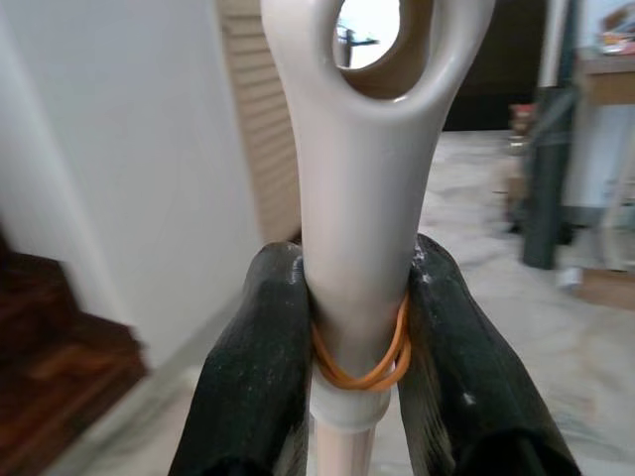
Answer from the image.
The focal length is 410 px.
[request] If I drew a straight line from pixel [322, 273] to pixel [78, 435], how long would it be?
[A] 108.4 cm [B] 66.1 cm
[reply] A
[request] If I drew a straight line from the short broom near [363, 149] to pixel [48, 209], how long would it be?
[A] 223.2 cm [B] 107.2 cm
[reply] B
[request] If I drew a straight line from pixel [82, 134] to pixel [81, 408], how long would it be?
[A] 60.6 cm [B] 117.0 cm
[reply] A
